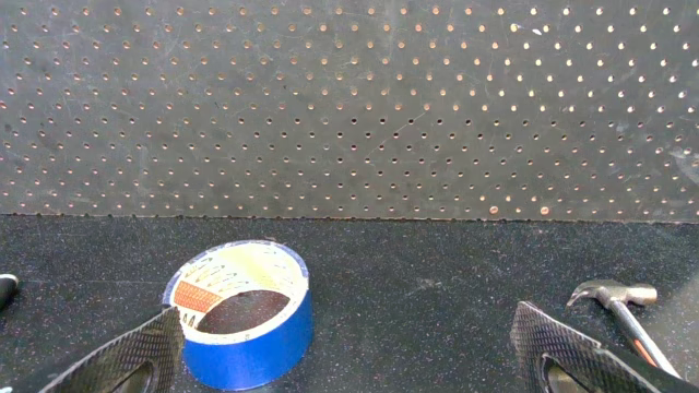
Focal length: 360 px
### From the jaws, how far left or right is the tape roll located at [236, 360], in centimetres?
Probably 6.6 centimetres left.

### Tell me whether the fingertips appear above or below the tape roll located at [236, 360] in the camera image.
In the camera image, the fingertips are above the tape roll located at [236, 360].

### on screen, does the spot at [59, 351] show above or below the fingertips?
In the picture, the spot at [59, 351] is below the fingertips.

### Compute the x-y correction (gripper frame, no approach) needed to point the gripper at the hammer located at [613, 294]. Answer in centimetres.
It's 19.5 centimetres right and 11.3 centimetres down.

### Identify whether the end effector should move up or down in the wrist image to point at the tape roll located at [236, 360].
Down.

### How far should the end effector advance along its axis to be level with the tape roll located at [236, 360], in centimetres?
6.4 centimetres along the approach axis.

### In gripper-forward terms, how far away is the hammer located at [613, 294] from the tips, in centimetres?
I'd say 13.0 centimetres.

